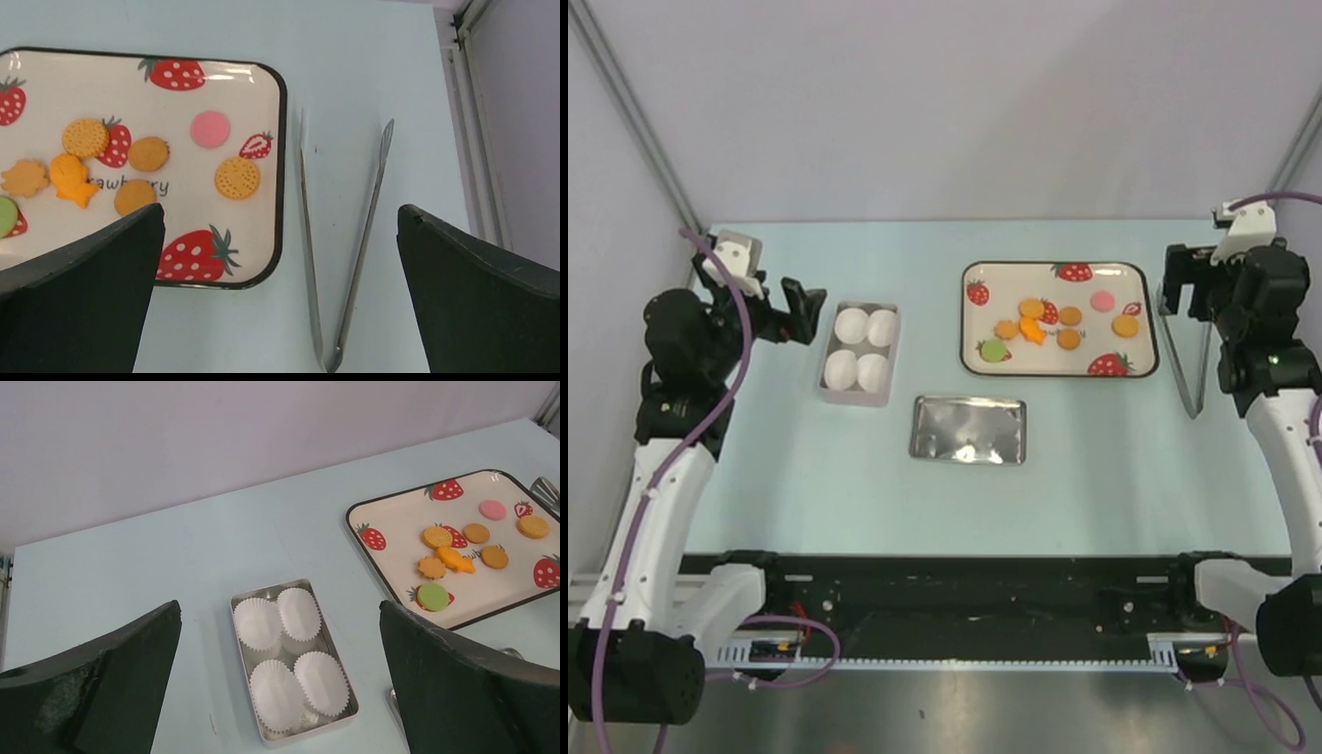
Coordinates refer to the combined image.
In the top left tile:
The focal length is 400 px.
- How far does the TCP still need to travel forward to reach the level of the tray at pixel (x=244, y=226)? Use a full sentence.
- The approach depth from the fingertips to the tray at pixel (x=244, y=226) is about 0.137 meters.
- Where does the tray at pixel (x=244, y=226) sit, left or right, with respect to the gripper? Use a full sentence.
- To reach the tray at pixel (x=244, y=226), the hand has to go left.
